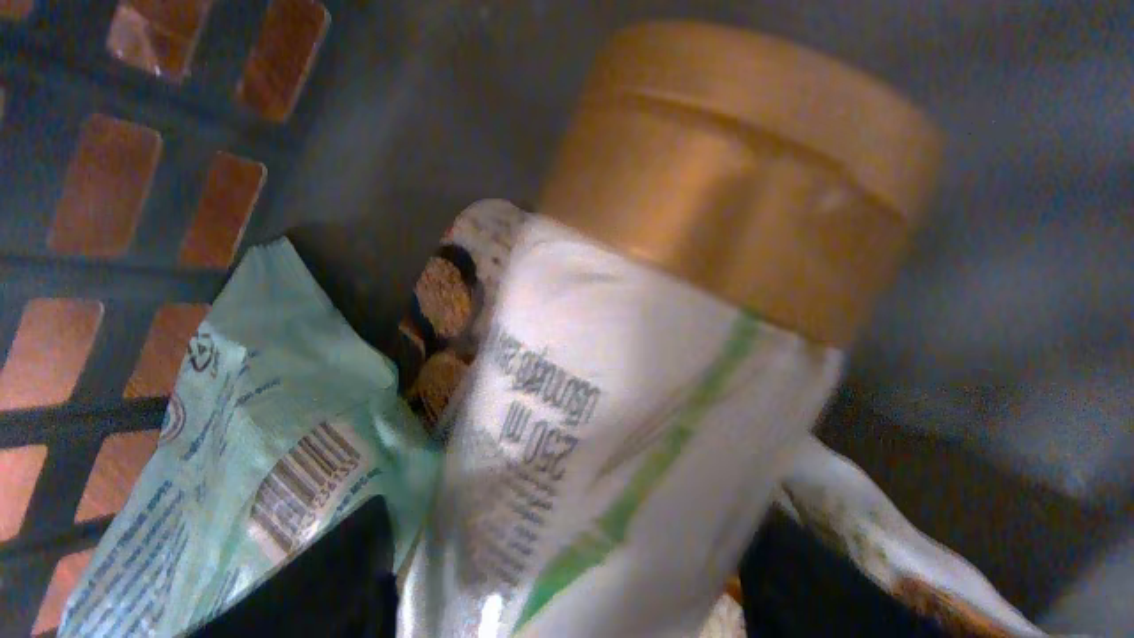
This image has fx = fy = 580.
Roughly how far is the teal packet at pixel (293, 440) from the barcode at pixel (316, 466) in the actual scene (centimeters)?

0.8 centimeters

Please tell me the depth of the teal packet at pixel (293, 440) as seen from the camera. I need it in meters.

0.108 meters

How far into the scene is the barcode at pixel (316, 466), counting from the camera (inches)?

4.1 inches

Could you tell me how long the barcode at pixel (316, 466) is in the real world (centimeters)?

2.3 centimeters

